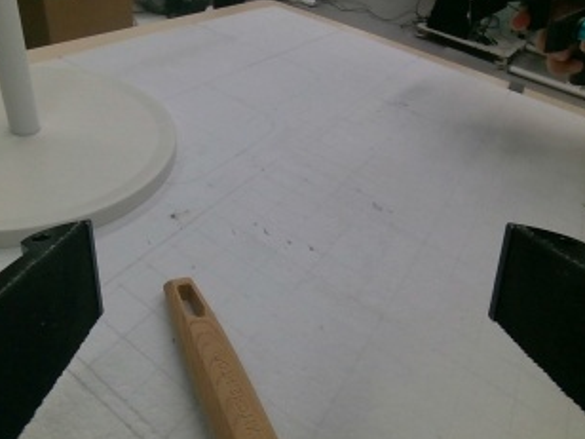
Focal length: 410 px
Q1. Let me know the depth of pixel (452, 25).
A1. 306.0 cm

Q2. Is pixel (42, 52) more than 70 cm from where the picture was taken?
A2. no

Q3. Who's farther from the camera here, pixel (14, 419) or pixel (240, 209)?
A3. pixel (240, 209)

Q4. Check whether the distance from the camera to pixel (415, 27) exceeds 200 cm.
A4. yes

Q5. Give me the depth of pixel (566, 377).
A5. 8.0 cm

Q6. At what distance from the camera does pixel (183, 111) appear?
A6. 35.8 cm

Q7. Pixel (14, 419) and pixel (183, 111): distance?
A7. 32.8 cm

